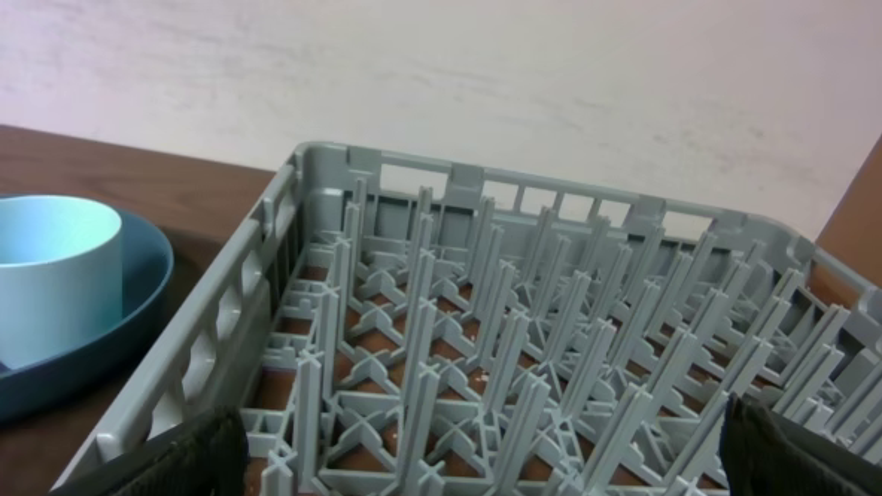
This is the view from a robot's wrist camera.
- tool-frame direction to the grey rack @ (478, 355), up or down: Down.
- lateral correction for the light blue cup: Left 0.25 metres.
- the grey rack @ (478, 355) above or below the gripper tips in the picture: Above.
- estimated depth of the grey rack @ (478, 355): 0.35 metres.
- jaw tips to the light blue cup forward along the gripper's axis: 0.19 metres.
